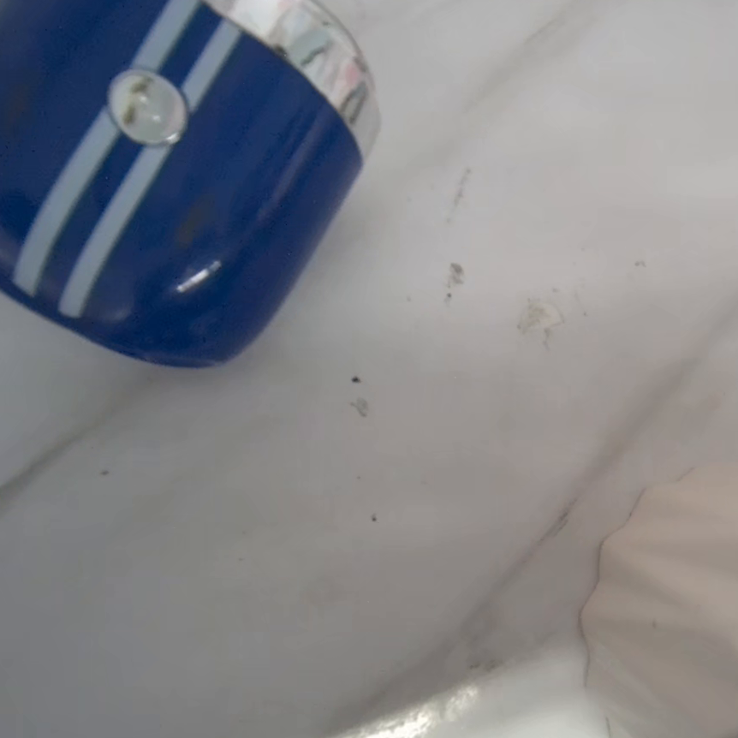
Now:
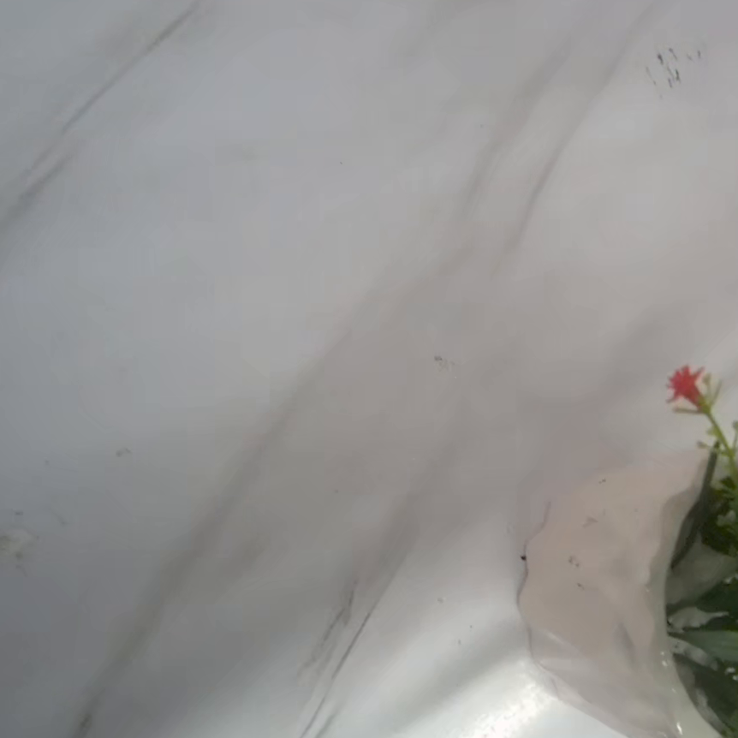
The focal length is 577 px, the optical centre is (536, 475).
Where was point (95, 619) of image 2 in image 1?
[588, 420]
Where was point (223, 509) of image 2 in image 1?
[699, 354]
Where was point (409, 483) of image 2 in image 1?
out of view
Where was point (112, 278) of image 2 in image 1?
[665, 86]
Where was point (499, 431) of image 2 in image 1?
out of view
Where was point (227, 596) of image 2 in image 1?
[685, 439]
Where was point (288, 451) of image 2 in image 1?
out of view
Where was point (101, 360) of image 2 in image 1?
[641, 165]
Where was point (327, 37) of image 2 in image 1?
out of view
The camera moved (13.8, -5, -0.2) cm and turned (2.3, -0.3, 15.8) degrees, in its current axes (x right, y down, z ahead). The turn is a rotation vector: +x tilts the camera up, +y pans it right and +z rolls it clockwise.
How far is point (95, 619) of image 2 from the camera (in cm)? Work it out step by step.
In image 1: (588, 420)
Lens distortion: small, but non-square pixels can throw off triangulation
Estimated depth ≈ 16.5 cm
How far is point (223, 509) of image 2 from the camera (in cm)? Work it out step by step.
In image 1: (699, 354)
Lens distortion: small
Without the rotation = (699, 354) rotated by (-2.3, 0.3, -15.8) degrees = (665, 338)
Disparity in x = 665 − 223 = 442 px
Pixels from centre = 665 − 536 = 129 px
Depth = (focal length × move right − pixels from centre × move ahead) ÷ disparity = (577 × 13.8 − 129 × (-0.2)) ÷ 442 = (7962.6 − (-25.8)) ÷ 442 = 7988.4 ÷ 442 = 18.1 cm
